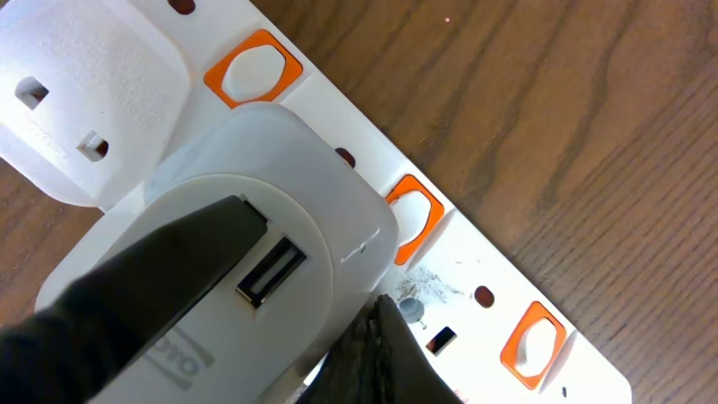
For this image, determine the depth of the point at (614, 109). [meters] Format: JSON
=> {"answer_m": 0.119}
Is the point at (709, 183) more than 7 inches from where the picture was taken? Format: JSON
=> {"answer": false}
